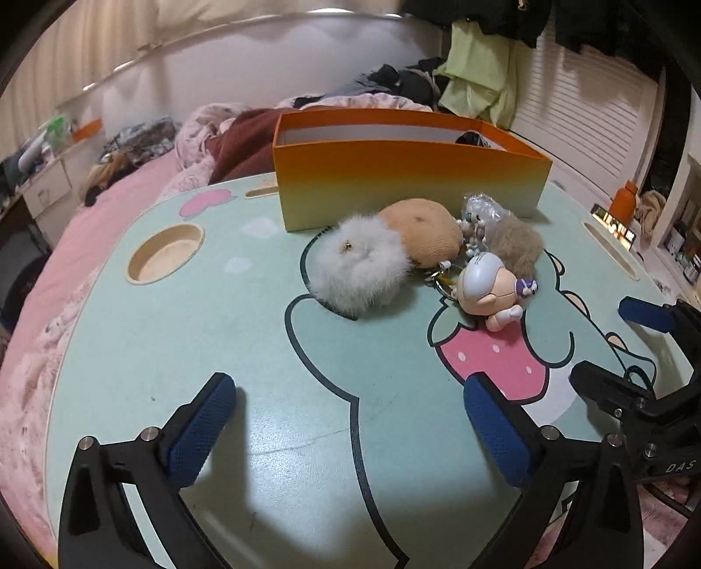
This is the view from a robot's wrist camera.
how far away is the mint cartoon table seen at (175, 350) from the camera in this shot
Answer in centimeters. 12.5 centimeters
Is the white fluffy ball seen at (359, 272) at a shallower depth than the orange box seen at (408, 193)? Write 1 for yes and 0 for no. 1
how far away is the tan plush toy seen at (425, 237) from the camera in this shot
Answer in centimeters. 14.6 centimeters
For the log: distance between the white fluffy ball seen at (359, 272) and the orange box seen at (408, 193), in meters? 0.090 meters
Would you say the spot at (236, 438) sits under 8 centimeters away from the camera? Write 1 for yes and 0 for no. 0
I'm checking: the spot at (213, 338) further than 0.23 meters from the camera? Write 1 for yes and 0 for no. 0
